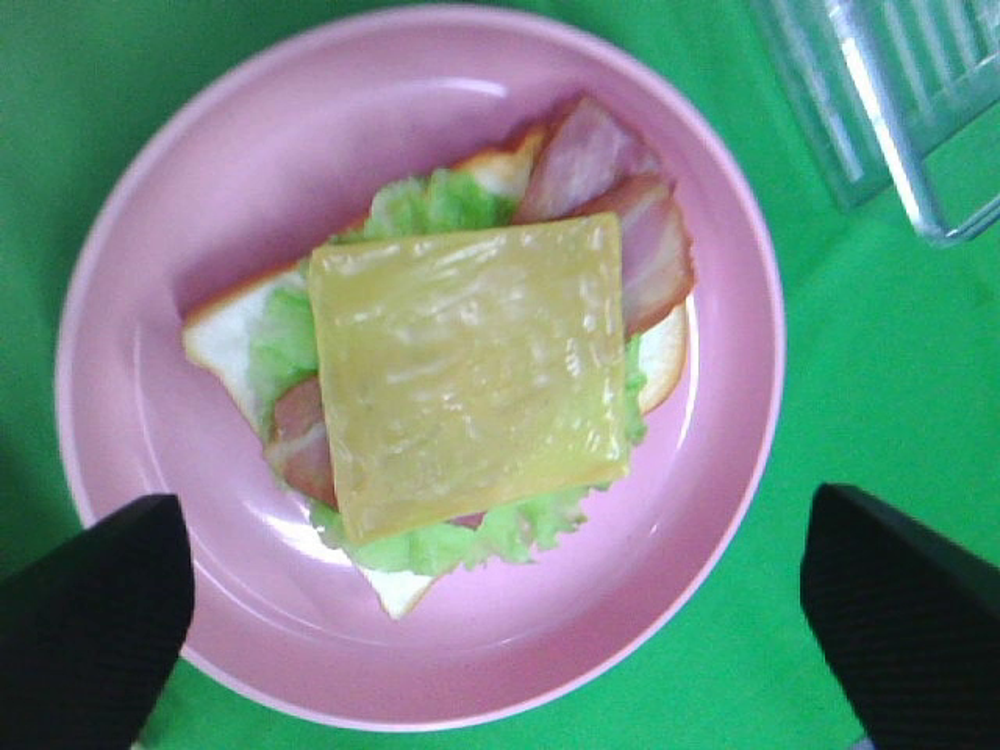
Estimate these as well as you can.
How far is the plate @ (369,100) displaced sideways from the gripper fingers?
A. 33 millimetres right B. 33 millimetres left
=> B
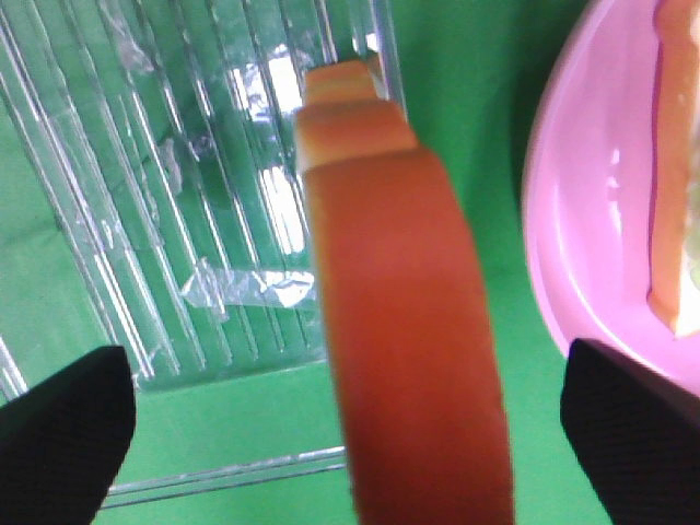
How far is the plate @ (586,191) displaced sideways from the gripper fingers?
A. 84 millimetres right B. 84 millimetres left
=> A
